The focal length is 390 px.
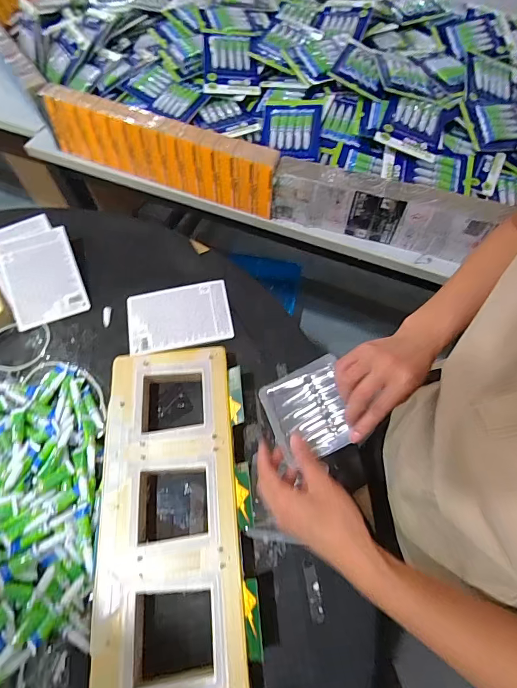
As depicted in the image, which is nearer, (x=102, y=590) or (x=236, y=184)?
(x=102, y=590)

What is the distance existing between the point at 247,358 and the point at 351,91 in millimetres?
574

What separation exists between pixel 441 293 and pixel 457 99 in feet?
1.831

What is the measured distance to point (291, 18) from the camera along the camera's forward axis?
85.6 centimetres

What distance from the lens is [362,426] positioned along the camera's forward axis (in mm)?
399

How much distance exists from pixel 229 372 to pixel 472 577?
14.31 inches

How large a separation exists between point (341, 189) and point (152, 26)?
0.687 m

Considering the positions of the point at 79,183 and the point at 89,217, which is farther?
the point at 79,183

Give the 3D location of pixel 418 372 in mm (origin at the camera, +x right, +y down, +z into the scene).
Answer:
(161, 29, 388)

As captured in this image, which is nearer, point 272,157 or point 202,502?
point 202,502

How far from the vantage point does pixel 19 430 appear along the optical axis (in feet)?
1.789

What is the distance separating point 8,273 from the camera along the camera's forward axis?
0.668m

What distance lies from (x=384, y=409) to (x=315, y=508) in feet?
0.391

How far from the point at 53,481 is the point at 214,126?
706 millimetres

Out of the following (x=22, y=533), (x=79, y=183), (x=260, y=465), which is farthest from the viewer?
(x=79, y=183)

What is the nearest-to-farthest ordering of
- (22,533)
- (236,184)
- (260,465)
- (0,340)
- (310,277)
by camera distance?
(260,465) → (22,533) → (0,340) → (236,184) → (310,277)

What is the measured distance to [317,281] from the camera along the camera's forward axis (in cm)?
154.3

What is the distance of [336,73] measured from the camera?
73.7 centimetres

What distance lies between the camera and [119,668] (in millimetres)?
422

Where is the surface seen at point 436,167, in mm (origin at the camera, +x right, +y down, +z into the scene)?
(326, -324, 700)

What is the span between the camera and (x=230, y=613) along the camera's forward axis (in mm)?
441

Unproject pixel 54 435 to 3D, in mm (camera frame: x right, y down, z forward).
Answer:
(-286, 128, 543)

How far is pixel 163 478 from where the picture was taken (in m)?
0.537
